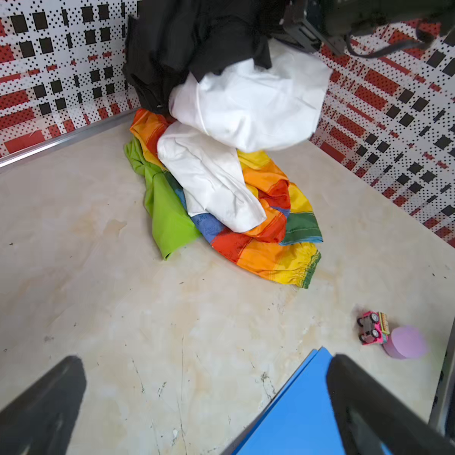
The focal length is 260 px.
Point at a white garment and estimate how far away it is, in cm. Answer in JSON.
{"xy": [257, 108], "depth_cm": 32.9}
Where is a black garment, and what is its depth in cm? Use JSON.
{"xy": [196, 36], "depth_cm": 32.0}
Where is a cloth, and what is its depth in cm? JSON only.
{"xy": [173, 228], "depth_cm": 40.4}
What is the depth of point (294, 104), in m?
0.34
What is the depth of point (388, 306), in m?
0.43
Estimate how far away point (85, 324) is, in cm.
33.3
